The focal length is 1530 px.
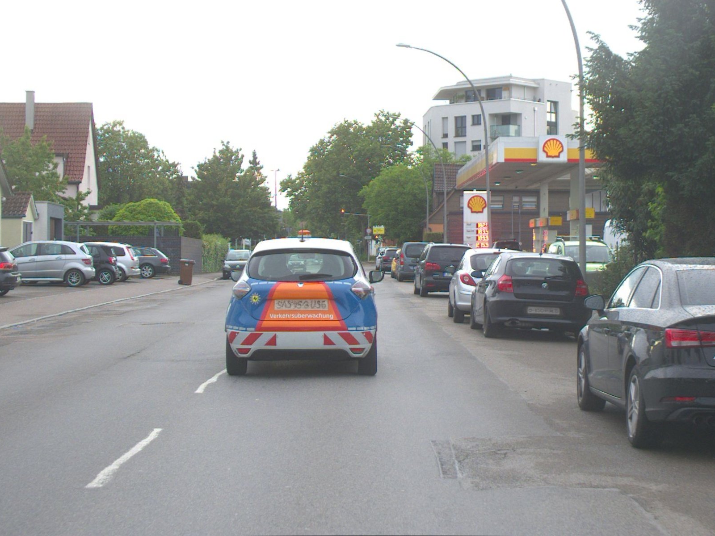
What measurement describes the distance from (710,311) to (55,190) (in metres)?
70.7

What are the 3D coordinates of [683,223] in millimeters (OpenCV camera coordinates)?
(5912, -800, 27703)

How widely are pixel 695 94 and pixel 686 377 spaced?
14346 millimetres

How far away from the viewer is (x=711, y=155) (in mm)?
24025

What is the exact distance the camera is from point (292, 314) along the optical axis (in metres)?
16.3

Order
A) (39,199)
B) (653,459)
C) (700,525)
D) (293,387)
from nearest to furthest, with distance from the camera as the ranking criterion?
(700,525) → (653,459) → (293,387) → (39,199)

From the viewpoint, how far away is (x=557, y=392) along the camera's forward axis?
1556cm

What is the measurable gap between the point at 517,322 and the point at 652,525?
53.9 feet

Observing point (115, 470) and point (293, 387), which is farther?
point (293, 387)

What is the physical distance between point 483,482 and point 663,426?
1783 mm

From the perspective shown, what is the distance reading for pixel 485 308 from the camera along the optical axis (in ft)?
90.4

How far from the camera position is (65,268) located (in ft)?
176

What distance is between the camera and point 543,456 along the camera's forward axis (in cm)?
1093

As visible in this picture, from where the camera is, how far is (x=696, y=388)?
10.6 m

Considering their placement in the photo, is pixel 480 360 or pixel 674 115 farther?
pixel 674 115

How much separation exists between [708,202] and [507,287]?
15.2 ft

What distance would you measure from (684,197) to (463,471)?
1612cm

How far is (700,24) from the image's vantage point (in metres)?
25.0

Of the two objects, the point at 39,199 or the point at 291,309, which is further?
the point at 39,199

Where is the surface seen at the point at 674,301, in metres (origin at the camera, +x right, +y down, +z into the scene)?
(2.34, 0.24, 11.29)

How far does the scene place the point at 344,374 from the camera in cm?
1726

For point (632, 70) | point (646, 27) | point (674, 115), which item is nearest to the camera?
point (674, 115)

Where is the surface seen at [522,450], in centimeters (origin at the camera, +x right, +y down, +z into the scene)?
(121, 133, 1122)
